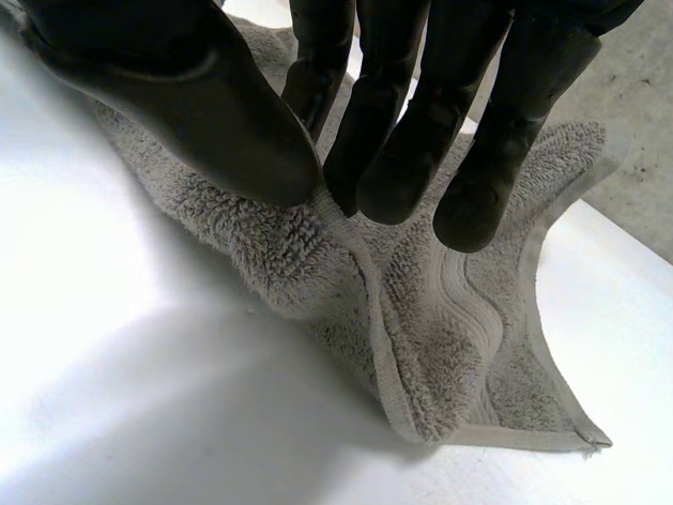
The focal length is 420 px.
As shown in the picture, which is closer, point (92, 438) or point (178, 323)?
point (92, 438)

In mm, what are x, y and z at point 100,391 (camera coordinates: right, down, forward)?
(-77, 45, 136)

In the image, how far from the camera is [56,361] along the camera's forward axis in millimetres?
137

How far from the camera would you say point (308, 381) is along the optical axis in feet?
0.55

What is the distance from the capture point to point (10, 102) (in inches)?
8.31

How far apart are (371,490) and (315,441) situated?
0.086 ft

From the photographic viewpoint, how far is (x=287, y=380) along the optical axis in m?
0.16

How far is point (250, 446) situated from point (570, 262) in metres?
0.38

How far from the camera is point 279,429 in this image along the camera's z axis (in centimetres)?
15.1

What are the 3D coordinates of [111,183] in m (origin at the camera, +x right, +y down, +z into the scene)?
(-0.108, -0.033, 0.200)

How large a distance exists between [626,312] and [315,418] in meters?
0.36

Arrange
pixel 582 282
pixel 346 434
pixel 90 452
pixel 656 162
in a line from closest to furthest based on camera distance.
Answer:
pixel 90 452 → pixel 346 434 → pixel 582 282 → pixel 656 162

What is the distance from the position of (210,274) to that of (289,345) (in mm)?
46

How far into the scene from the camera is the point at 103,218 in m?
0.18

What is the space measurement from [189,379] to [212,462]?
0.03 metres

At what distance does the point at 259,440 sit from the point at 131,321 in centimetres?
6.4

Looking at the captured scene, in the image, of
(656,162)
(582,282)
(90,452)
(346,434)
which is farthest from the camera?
(656,162)

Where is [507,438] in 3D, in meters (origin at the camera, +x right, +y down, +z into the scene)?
(0.078, 0.084, 0.191)

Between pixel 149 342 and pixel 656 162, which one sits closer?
pixel 149 342

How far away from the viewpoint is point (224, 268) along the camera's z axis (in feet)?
0.61

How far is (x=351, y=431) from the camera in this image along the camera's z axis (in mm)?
161

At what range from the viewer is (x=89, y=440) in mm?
127

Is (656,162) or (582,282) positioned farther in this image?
(656,162)
